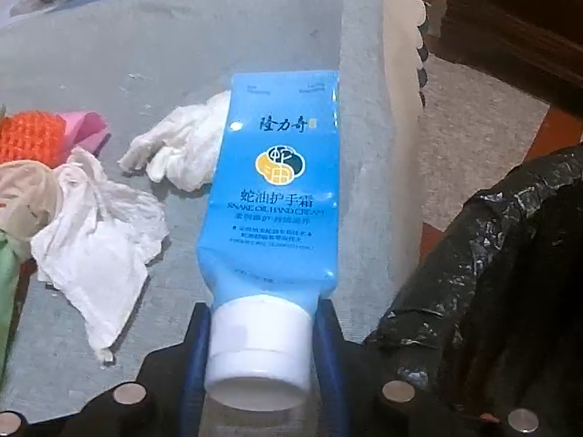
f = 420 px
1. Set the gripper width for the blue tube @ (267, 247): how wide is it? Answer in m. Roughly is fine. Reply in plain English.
To grasp the blue tube @ (267, 247), the gripper must open about 0.05 m.
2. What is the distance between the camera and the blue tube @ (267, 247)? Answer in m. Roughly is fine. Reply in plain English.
The estimated depth of the blue tube @ (267, 247) from the camera is 0.13 m.
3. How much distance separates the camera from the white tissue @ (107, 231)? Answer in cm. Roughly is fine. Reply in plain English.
Seen from the camera, the white tissue @ (107, 231) lies at a depth of 19 cm.
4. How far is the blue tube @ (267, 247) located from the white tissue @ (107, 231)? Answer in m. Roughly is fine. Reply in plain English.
The actual distance between the blue tube @ (267, 247) and the white tissue @ (107, 231) is close to 0.09 m.
